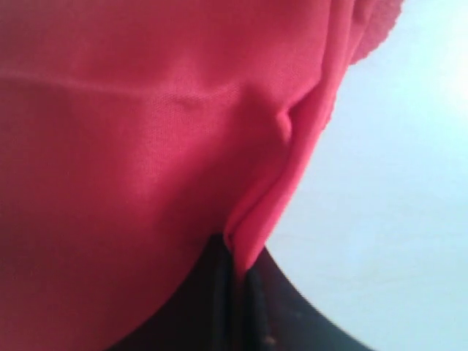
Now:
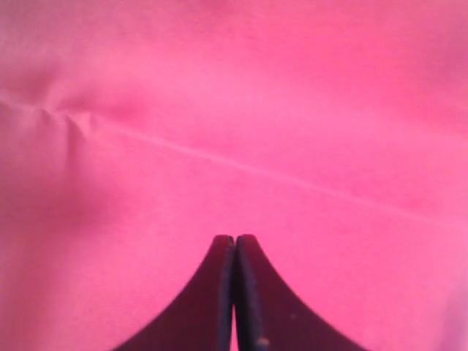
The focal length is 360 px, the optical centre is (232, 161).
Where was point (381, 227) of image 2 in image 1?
out of view
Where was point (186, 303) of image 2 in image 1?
on the gripper
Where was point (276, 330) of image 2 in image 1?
on the gripper
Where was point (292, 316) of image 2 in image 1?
on the gripper
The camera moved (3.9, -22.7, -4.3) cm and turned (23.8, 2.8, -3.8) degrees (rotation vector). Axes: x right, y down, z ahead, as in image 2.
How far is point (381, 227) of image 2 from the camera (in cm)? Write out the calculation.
Match in image 1: out of view, so can't triangulate
Depth by eye ≈ 17.8 cm
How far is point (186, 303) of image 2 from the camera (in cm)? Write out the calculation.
Match in image 1: it moves with the camera, so can't triangulate
Depth by eye ≈ 7.7 cm
